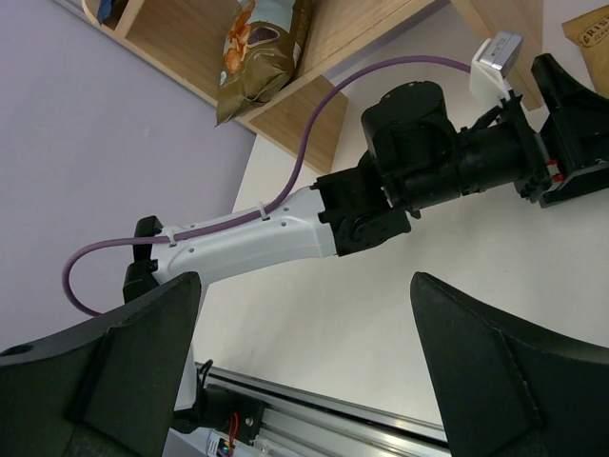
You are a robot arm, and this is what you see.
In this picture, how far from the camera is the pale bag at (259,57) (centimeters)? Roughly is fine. approx. 49 centimeters
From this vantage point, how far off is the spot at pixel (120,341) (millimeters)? approx. 87 millimeters
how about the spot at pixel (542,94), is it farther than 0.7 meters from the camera no
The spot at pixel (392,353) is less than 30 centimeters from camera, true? no
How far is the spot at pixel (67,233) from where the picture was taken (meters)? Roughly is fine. approx. 0.82 meters
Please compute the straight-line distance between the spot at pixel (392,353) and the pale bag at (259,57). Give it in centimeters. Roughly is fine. approx. 42 centimeters
